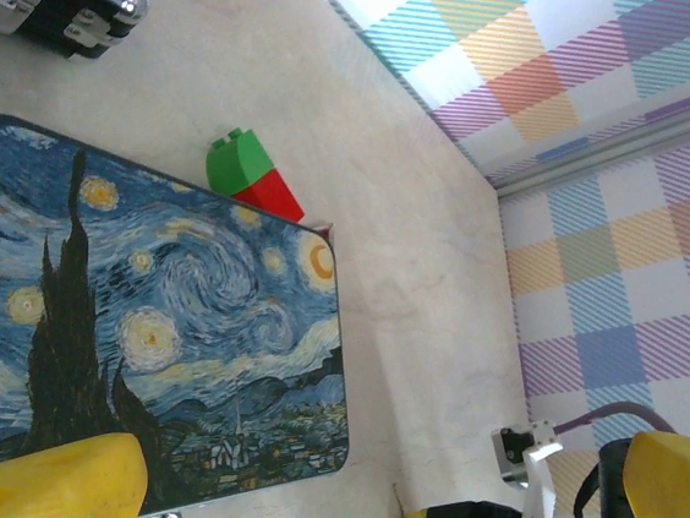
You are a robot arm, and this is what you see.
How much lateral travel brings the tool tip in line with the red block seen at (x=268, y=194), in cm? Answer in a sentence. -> The TCP must translate sideways to align with the red block seen at (x=268, y=194), by 7.2 centimeters left.
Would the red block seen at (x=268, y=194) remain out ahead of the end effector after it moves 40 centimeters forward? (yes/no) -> No.
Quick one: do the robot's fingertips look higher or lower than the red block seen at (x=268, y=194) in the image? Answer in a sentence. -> The robot's fingertips are lower in the image.
